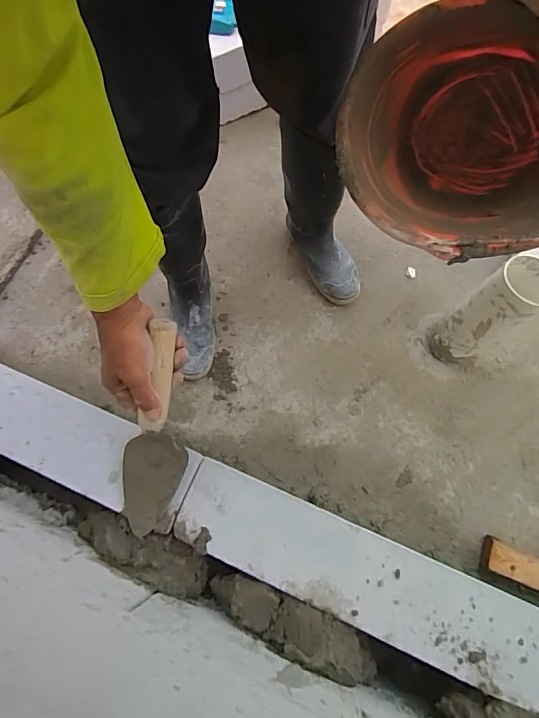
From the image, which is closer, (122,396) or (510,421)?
(122,396)

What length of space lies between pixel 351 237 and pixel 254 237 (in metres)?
0.221

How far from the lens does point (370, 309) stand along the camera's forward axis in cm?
91.5

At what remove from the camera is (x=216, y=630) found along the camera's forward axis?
0.493 metres

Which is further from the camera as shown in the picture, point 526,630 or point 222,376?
point 222,376

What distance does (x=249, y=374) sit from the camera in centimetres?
84.9

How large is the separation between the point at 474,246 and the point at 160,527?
47.2cm

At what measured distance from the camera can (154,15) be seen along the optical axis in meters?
0.396

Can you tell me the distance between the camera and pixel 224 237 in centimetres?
95.4

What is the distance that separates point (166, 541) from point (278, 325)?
0.466 meters

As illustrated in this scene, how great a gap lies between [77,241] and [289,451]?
0.575 metres

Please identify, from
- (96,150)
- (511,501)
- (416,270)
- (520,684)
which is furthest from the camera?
(416,270)

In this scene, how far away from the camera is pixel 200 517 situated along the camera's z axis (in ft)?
1.807

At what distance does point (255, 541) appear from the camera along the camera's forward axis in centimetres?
54.6

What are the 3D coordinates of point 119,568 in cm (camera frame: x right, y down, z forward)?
(-17.9, 24.3, 54.0)

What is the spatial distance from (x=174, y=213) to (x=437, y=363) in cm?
59.4

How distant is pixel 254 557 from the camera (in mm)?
540

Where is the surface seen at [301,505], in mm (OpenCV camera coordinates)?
(38, 175, 560)

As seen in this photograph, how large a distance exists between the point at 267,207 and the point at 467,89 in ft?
1.790

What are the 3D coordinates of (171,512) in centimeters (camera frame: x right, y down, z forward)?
(-12.2, 18.3, 54.9)

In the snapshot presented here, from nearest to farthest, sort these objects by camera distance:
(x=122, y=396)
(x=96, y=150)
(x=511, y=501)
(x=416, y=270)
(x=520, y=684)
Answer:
(x=96, y=150)
(x=122, y=396)
(x=520, y=684)
(x=511, y=501)
(x=416, y=270)

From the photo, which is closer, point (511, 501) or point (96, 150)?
point (96, 150)

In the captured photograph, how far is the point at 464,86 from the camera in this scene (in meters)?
0.492
